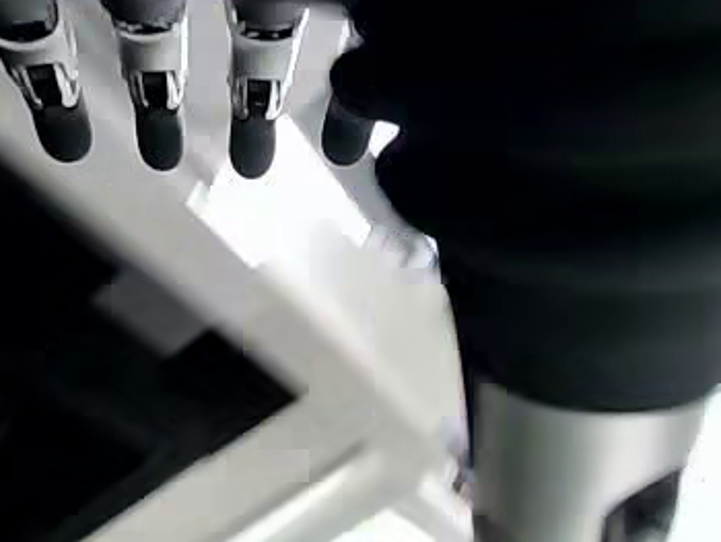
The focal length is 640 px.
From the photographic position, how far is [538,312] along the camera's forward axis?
115mm

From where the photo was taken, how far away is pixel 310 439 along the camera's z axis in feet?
1.30

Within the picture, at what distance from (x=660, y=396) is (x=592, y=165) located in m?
0.05

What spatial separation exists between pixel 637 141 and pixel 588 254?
0.063ft

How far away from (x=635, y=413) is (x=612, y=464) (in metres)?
0.02

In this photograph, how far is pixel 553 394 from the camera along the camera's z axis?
0.13 metres

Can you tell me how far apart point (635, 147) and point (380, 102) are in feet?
0.12

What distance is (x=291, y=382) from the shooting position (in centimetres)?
35.3

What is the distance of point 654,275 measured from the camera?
0.338 ft

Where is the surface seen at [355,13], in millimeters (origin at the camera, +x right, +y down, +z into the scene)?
(-1, -38, 96)

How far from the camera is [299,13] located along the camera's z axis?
0.548ft

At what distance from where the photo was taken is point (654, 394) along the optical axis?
0.12m

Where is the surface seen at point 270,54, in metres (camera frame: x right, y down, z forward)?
(-0.025, -0.059, 0.173)

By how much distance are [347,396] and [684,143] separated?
0.985 ft

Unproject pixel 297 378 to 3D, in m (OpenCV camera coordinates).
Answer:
(-0.035, 0.059, 0.352)

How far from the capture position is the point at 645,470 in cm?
14.2

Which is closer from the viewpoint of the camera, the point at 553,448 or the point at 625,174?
the point at 625,174

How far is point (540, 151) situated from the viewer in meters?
0.10

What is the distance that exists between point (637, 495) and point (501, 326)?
5.8 cm

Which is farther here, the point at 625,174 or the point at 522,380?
the point at 522,380
